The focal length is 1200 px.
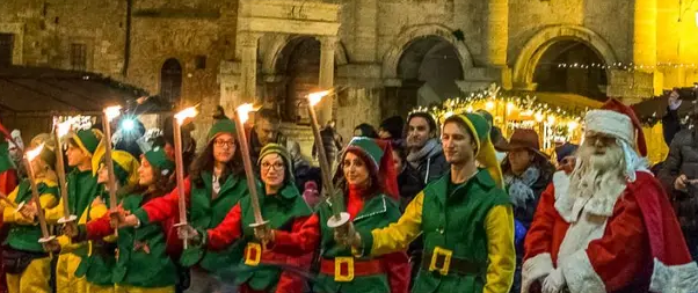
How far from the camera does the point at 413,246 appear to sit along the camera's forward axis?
28.5 ft

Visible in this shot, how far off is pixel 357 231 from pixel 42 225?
2.58 m

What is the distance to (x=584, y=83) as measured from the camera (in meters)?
27.6

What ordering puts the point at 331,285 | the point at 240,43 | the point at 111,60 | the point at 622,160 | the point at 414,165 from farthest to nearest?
the point at 111,60 > the point at 240,43 > the point at 414,165 > the point at 331,285 > the point at 622,160

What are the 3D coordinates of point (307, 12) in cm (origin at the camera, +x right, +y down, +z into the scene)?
(-84, -283, 2577)

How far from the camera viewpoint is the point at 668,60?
82.5ft

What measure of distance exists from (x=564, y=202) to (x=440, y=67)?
981 inches

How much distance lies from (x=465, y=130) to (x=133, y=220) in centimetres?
272

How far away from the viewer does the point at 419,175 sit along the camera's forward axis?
959cm

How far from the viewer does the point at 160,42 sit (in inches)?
1346

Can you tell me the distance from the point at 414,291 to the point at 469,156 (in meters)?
0.80

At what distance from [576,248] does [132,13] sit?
29.8 metres

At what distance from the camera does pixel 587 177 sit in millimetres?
5866

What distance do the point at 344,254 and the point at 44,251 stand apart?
4040mm

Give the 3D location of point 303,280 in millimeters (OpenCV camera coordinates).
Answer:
(-282, 843, 7588)

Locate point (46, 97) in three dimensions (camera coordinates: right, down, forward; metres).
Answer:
(-6.87, -1.10, 28.59)

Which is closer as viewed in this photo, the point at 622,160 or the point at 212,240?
the point at 622,160

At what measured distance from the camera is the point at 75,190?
995 cm

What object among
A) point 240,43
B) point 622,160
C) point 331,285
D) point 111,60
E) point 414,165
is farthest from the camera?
point 111,60

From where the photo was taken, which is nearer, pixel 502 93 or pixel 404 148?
pixel 404 148

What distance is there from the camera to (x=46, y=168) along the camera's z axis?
10896 mm

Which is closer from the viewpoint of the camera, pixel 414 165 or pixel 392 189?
pixel 392 189

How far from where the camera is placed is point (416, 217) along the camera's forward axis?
22.2 feet
